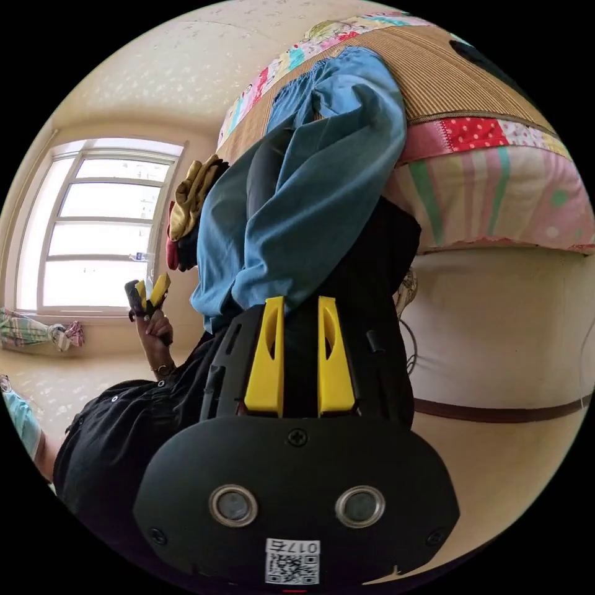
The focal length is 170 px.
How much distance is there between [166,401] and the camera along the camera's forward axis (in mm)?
193

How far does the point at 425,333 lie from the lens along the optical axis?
61.5 cm

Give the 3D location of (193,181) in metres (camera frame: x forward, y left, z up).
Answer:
(0.469, 0.375, 0.438)

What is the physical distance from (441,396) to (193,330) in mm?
1935

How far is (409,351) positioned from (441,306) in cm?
24.5

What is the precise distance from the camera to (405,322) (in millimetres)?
691

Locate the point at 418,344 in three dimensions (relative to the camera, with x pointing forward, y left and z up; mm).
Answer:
(637, -532, -185)

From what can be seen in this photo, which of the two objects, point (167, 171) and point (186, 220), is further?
point (167, 171)

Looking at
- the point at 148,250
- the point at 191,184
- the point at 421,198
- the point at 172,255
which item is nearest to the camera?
the point at 421,198

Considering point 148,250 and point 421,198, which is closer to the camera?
point 421,198

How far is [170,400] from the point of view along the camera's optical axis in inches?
7.74

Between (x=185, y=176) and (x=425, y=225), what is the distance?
2.078 meters

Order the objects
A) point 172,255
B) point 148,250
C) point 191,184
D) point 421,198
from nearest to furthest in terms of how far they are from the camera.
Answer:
point 421,198, point 191,184, point 172,255, point 148,250

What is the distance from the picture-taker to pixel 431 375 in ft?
1.919

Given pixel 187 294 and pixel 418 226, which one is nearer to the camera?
pixel 418 226

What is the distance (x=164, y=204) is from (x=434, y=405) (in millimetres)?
2445

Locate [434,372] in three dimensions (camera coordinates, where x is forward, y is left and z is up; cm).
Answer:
(57.7, -59.5, -30.1)

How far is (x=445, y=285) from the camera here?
53.9 cm

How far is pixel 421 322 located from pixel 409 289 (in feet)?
0.668

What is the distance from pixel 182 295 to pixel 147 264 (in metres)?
0.472

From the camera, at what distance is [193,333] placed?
1.514 meters

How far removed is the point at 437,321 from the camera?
22.58 inches

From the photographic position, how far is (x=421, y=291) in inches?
24.46
